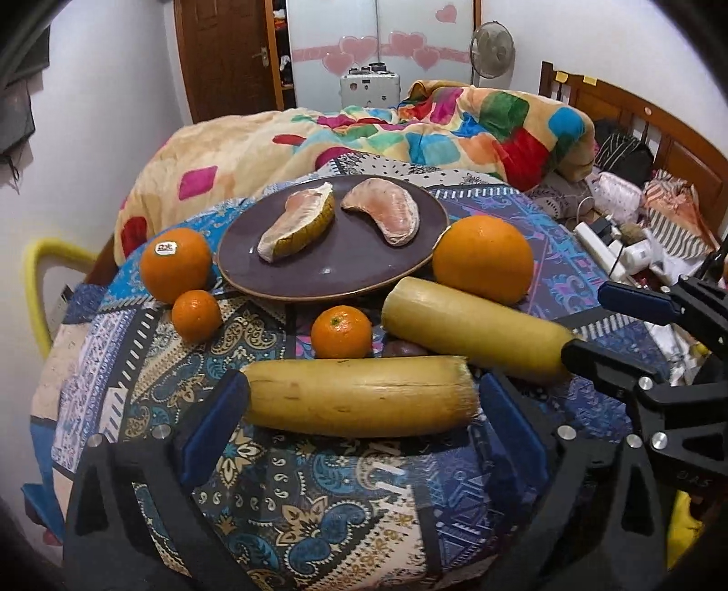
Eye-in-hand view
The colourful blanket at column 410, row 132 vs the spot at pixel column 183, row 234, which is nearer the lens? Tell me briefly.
The spot at pixel column 183, row 234 is closest.
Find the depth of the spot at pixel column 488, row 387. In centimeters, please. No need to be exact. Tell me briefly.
About 10 cm.
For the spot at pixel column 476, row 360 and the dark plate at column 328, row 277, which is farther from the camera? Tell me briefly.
The dark plate at column 328, row 277 is further away.
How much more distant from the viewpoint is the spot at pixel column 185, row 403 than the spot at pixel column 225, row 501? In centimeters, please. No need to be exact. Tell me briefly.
Roughly 4 cm farther from the camera.
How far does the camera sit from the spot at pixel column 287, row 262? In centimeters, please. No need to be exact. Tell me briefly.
I'd say 21 cm.
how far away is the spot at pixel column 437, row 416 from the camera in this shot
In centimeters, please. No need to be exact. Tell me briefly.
I'd say 10 cm.
